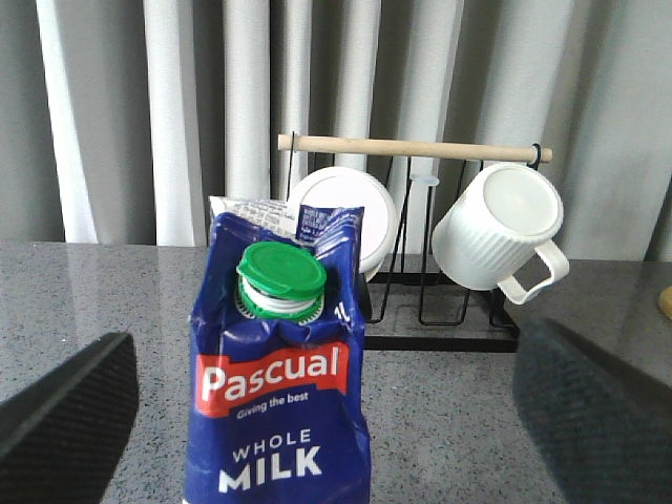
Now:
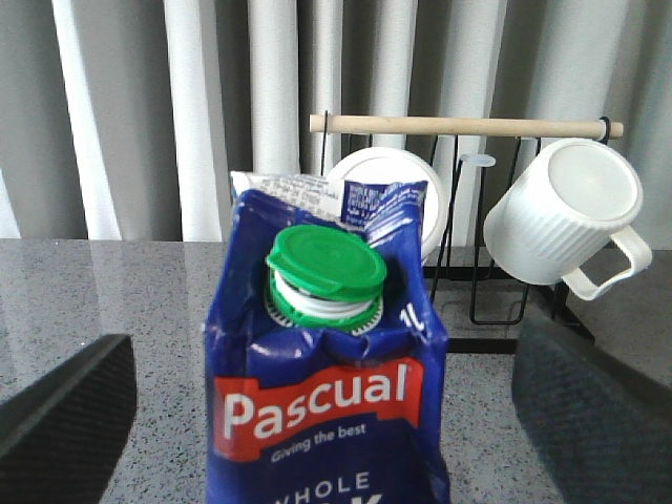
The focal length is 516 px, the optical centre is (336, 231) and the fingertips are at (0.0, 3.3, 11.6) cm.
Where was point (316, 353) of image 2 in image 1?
[271, 338]
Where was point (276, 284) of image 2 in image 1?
[243, 286]
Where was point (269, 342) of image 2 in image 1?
[237, 330]
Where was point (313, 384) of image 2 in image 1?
[269, 361]
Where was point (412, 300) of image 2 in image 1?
[342, 300]
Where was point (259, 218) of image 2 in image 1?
[232, 236]
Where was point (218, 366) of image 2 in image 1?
[200, 347]
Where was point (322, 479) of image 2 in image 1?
[275, 433]
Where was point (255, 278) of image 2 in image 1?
[228, 282]
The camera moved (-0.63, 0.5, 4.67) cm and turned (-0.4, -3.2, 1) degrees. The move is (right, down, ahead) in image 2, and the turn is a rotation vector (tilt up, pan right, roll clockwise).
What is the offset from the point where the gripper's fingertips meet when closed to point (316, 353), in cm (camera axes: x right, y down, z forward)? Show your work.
Same point in image 1: (271, 338)
Lens distortion: small
With the camera's turn undone = (271, 338) rotated by (0.4, 3.2, -1) degrees = (302, 335)
Shift in y = 335 - 353 = -18 px
Pixels from centre = 335 - 231 = 104 px
Depth = (focal length · move down - pixels from centre · move ahead) / shift = (516 · 0.5 - 104 · 4.67) / (-18) = (258 - 485.68) / (-18) = -227.68 / (-18) = 12.6 cm
Right of the camera = (x - centre x) · depth / focal length = (316 - 336) · 12.6 / 516 = -0.5 cm
Down from the camera = (y - centre y) · depth / focal length = (353 - 231) · 12.6 / 516 = 3.0 cm
From the fingertips = (right, down, depth) - fingertips = (-0.5, 3.0, 12.6) - (0.0, 3.3, 11.6) = (-0.5, -0.3, 1.0) cm
Would closing now pinch that exact spot? maybe
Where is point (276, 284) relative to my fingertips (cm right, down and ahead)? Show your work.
Same point in image 1: (243, 286)
Lens distortion: small
With the camera's turn undone = (243, 286) rotated by (0.4, 3.2, -1) degrees = (273, 283)
Shift in x = 273 - 276 = -3 px, too small to triangulate
Depth ≈ 13.1 cm
Right of the camera = (x - centre x) · depth / focal length = (276 - 336) · 13.1 / 516 = -1.5 cm
Down from the camera = (y - centre y) · depth / focal length = (284 - 231) · 13.1 / 516 = 1.3 cm
From the fingertips = (right, down, depth) - fingertips = (-1.5, 1.3, 13.1) - (0.0, 3.3, 11.6) = (-1.5, -2.0, 1.5) cm
Would closing now pinch that exact spot? no
